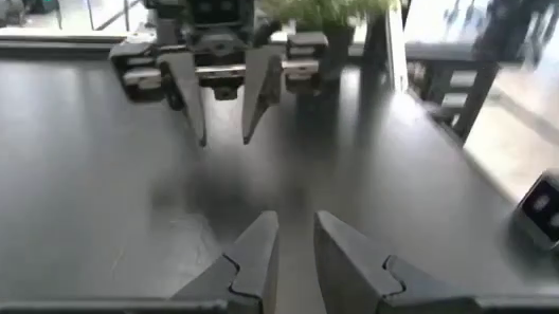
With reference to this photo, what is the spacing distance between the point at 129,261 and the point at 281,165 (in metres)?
0.170

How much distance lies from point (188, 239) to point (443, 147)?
0.301 m

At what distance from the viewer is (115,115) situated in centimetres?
41.2

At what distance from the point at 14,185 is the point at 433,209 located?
1.222ft

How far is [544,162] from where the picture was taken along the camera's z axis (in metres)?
1.969

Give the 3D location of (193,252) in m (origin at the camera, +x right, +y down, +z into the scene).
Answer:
(-0.063, 0.070, 0.245)

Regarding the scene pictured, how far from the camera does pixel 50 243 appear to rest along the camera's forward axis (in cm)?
24.1

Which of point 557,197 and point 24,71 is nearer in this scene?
point 557,197

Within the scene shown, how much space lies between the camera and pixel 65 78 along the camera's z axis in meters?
0.497

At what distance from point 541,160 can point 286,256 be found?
2.285m

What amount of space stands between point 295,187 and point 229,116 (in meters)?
0.158

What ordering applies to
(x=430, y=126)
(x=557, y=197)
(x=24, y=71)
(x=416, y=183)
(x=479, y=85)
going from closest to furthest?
(x=557, y=197), (x=416, y=183), (x=430, y=126), (x=24, y=71), (x=479, y=85)

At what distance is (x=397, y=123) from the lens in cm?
44.4

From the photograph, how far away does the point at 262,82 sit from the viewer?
28.2 cm

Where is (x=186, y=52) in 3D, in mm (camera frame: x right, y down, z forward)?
(-80, -90, 294)

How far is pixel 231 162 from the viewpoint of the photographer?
1.138ft

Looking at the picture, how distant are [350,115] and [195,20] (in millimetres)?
238

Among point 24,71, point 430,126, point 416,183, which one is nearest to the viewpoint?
point 416,183

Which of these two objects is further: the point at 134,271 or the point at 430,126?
the point at 430,126

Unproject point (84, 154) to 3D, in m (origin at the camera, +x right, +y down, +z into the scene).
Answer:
(-0.199, -0.002, 0.339)

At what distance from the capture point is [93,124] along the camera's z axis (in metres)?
0.391

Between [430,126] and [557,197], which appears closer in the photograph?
[557,197]

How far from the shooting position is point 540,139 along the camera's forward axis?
2.199 meters
